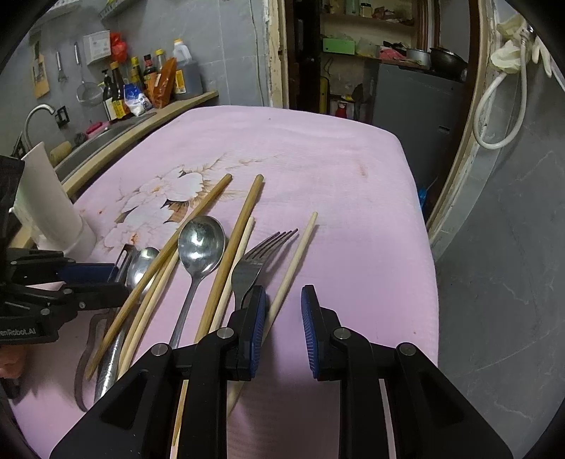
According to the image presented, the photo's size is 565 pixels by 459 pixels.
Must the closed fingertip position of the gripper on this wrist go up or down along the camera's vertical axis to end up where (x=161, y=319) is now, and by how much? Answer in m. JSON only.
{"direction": "down", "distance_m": 0.021}

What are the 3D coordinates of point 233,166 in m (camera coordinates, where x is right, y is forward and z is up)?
(-0.055, 0.244, 0.082)

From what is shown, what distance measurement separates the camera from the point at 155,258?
154 mm

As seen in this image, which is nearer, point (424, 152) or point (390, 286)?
point (390, 286)

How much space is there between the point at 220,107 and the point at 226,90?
0.36 meters

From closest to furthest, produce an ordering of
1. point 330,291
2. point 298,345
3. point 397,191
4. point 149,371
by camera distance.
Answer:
1. point 149,371
2. point 298,345
3. point 330,291
4. point 397,191

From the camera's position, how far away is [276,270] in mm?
145

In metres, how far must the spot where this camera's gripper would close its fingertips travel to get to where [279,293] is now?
0.003

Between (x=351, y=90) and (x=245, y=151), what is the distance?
5.745 ft

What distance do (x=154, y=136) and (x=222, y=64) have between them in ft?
1.53

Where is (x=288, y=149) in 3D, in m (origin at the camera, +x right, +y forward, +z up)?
(0.010, 0.263, 0.111)

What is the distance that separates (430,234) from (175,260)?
1.03 meters

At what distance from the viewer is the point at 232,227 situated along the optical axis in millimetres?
179

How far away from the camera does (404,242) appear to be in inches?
5.92

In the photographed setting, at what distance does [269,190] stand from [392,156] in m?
0.18

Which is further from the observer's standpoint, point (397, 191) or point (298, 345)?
point (397, 191)

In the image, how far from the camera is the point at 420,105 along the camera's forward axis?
72.9 cm

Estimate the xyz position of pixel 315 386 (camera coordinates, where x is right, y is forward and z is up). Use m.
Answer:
(0.019, 0.094, -0.080)

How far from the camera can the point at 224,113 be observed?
0.37 meters

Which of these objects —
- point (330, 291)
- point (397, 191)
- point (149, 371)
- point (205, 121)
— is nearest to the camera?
point (149, 371)

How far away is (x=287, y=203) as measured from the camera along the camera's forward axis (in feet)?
0.63

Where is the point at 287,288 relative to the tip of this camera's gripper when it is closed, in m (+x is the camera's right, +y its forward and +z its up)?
(0.004, 0.007, 0.003)

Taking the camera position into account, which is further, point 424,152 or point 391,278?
point 424,152

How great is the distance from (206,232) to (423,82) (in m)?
1.11

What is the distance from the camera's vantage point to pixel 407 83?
26.60 inches

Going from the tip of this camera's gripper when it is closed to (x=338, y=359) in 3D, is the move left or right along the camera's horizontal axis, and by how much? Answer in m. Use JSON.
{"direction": "right", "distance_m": 0.020}

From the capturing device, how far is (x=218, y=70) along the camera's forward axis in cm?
59.5
